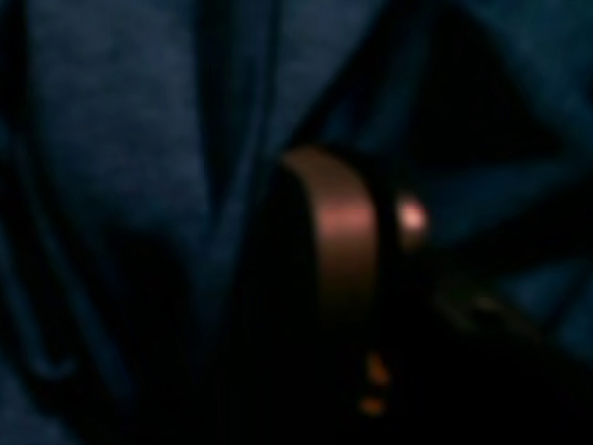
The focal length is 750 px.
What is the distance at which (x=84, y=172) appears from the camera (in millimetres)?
87

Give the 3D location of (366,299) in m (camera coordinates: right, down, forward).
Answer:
(0.007, 0.009, 0.086)

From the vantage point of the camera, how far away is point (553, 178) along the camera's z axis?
4.58 inches

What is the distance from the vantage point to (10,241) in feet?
0.30

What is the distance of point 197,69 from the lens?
0.10 m

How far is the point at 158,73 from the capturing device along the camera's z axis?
9.2cm

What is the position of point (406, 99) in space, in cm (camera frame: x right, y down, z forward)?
(1.5, -1.7, 11.5)

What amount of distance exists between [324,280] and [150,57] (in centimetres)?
3.5

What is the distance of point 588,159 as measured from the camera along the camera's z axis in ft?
0.38

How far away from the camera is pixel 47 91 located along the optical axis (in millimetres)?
87

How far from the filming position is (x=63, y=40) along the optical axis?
8.9cm

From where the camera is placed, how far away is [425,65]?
11.5 cm

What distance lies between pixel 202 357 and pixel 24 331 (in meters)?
0.02

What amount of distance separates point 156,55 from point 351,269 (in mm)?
35

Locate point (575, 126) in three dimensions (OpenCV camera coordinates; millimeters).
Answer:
(37, -13, 116)

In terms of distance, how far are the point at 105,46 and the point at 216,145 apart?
0.060ft
